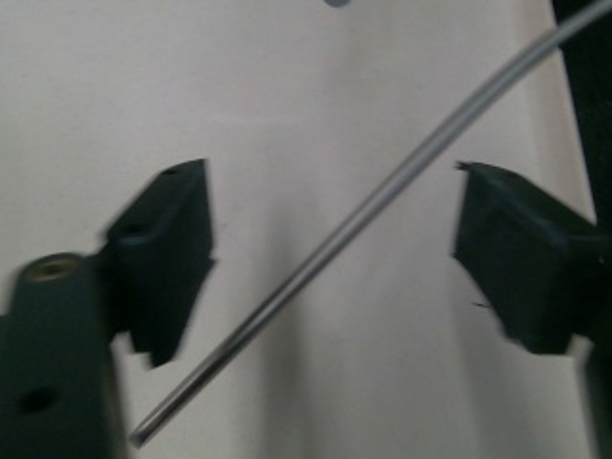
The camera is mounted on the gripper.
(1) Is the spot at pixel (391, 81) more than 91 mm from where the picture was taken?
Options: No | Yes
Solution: Yes
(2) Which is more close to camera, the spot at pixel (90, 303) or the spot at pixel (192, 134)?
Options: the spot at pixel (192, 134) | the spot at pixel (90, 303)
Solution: the spot at pixel (90, 303)
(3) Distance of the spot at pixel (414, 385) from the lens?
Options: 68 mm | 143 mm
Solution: 143 mm
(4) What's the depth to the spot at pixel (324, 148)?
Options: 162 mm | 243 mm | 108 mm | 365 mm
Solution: 162 mm
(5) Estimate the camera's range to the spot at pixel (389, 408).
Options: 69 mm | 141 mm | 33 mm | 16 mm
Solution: 141 mm
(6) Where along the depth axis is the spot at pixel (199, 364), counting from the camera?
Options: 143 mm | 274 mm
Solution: 143 mm
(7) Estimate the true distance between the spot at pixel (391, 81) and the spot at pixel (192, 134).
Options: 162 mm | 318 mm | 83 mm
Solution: 83 mm
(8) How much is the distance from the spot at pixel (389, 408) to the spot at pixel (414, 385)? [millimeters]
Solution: 12 mm.
